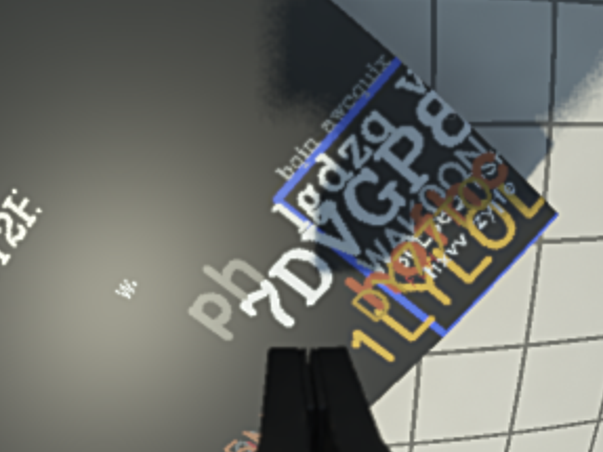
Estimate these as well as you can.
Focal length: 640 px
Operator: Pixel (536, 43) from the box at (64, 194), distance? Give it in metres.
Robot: Just about 0.14 metres.
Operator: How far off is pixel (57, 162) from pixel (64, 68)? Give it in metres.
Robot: Somewhere around 0.02 metres.
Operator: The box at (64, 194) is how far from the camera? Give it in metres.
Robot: The camera is 0.15 metres from the box at (64, 194).
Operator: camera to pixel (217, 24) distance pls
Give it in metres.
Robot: Looks like 0.14 metres.
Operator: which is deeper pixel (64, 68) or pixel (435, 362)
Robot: The farther one is pixel (435, 362).
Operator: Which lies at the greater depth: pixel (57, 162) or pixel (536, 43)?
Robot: pixel (536, 43)
